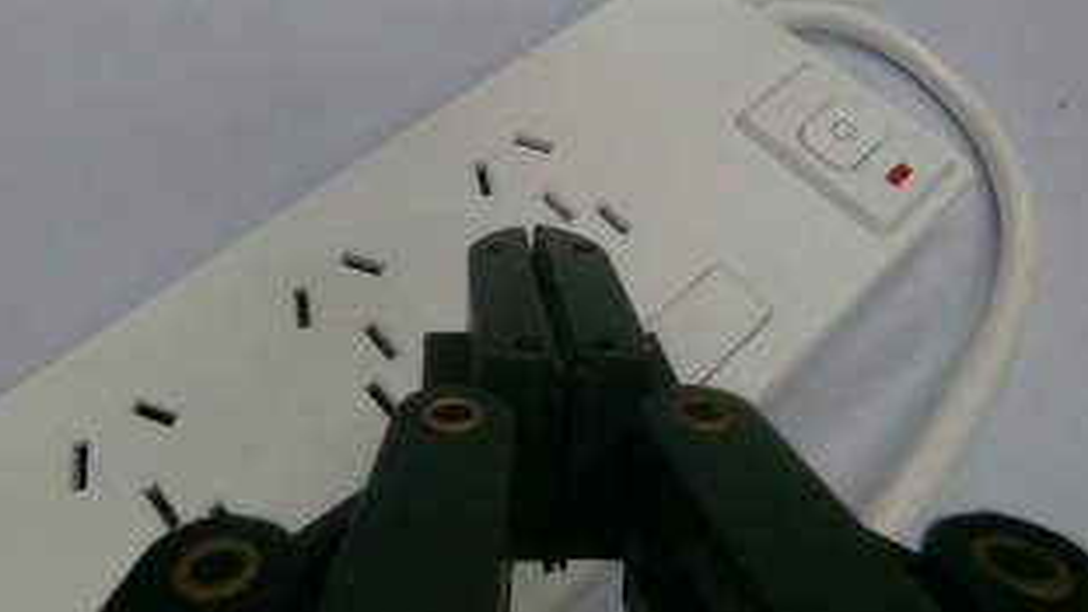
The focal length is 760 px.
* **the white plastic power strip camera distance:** 16.0 cm
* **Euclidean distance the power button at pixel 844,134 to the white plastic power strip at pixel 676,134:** 3.5 cm
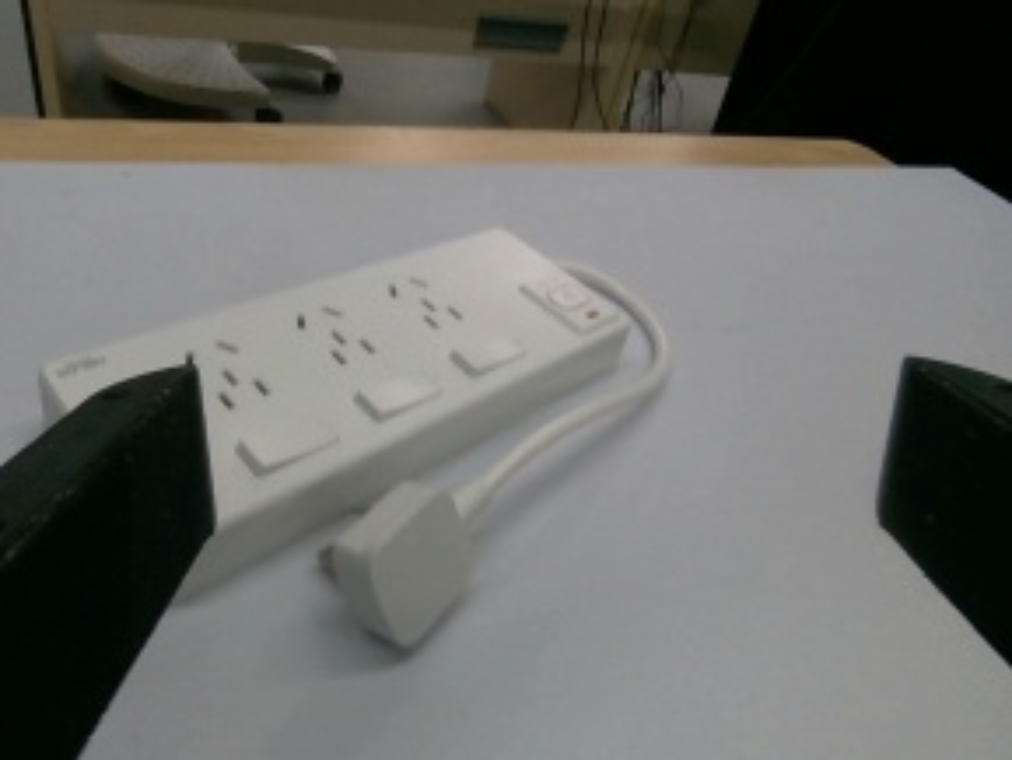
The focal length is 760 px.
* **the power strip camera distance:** 27.4 cm
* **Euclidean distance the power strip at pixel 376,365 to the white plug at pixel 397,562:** 8.8 cm
